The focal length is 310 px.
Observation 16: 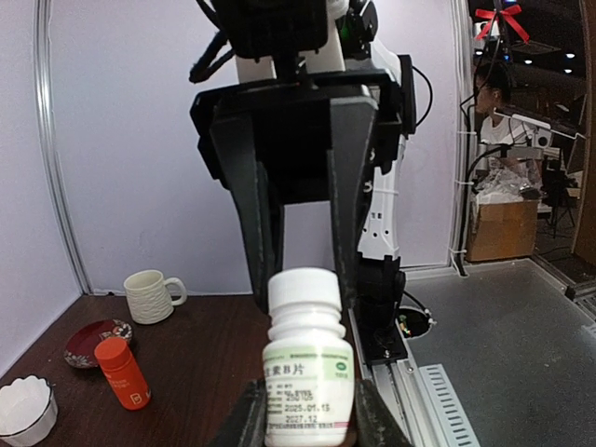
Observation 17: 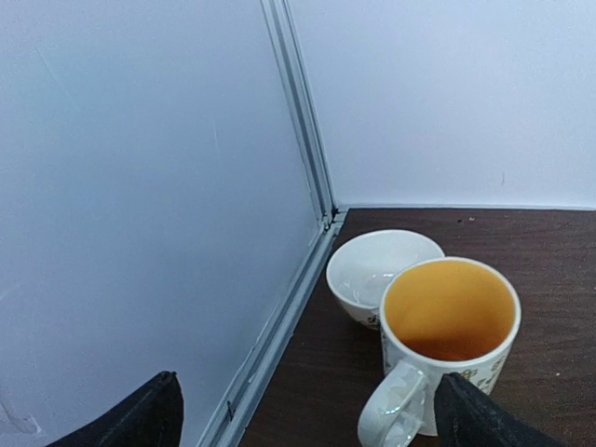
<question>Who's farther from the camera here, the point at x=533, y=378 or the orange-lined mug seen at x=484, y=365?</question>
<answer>The point at x=533, y=378</answer>
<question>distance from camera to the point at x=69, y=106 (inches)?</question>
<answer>6.3 inches</answer>
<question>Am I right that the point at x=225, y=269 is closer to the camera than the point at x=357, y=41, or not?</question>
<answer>Yep</answer>
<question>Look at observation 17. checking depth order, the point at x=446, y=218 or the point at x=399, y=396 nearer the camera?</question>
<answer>The point at x=399, y=396</answer>
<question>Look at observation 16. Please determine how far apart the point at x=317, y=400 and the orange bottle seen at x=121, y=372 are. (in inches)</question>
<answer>15.9 inches</answer>
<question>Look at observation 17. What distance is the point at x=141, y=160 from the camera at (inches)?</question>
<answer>8.8 inches</answer>
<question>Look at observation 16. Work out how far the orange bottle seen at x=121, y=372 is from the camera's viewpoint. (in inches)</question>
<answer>13.8 inches</answer>
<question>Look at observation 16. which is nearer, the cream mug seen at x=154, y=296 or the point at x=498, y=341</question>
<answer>The point at x=498, y=341</answer>
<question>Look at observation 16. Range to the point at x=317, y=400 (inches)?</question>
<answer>2.9 inches</answer>
